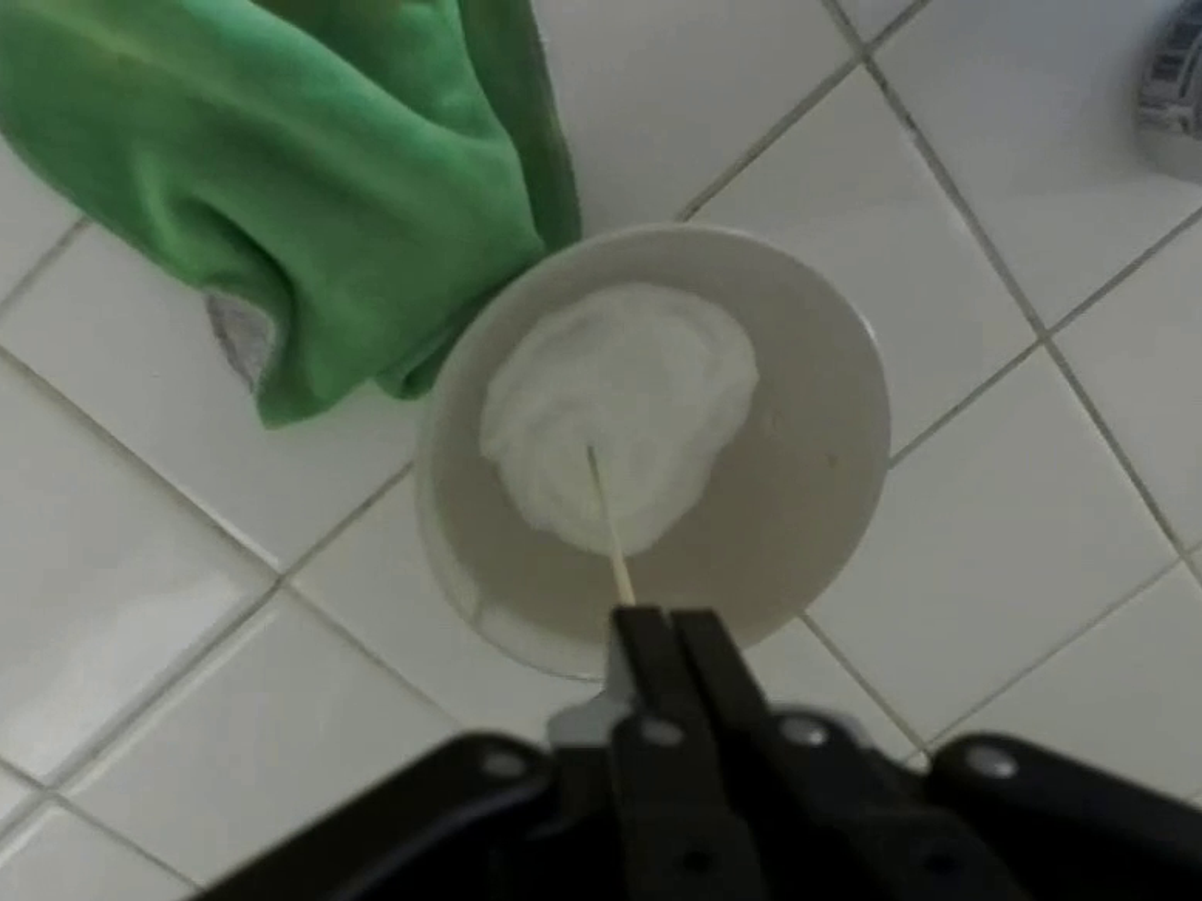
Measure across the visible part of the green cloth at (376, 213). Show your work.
Real size: about 12.8 cm
Opposite edges: (88, 213), (578, 213)
Size in pixels = 578 - 88 = 490 px
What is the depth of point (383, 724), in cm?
39.0
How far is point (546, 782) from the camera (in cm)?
11.8
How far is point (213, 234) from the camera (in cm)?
28.9
